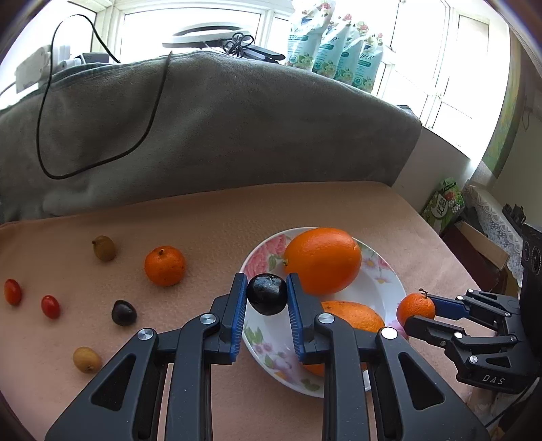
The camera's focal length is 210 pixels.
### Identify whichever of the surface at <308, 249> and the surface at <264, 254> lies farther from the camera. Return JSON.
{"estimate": "surface at <264, 254>"}

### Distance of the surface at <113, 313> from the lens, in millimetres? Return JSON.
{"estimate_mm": 134}

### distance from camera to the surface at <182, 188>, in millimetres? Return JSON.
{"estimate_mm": 243}

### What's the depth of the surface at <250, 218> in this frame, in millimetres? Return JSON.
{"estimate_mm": 268}

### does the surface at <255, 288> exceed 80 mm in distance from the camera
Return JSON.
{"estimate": true}

